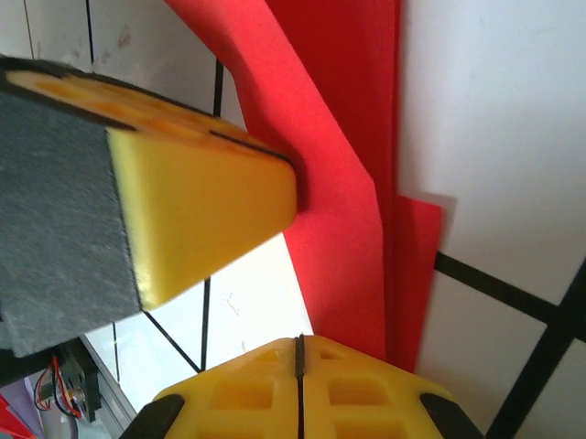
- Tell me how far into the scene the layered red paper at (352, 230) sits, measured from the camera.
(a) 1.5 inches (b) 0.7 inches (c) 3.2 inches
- (c) 3.2 inches
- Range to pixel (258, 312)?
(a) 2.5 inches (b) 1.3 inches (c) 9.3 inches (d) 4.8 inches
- (d) 4.8 inches
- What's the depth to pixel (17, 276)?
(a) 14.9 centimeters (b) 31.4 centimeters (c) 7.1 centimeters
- (c) 7.1 centimeters
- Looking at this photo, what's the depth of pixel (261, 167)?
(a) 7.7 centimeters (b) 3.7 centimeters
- (a) 7.7 centimeters
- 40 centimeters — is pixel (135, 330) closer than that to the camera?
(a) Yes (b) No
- (a) Yes
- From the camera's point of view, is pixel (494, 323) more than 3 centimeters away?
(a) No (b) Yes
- (b) Yes
